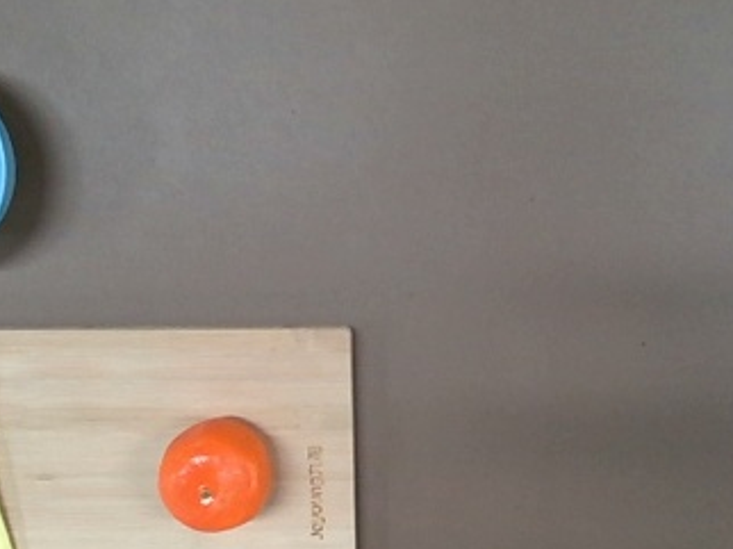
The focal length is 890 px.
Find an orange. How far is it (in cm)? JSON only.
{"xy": [217, 468], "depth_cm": 57.4}
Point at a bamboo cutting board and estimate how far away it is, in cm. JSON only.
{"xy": [89, 404], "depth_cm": 62.6}
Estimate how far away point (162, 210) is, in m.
0.612
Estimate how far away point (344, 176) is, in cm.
60.5
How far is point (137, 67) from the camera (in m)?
0.595
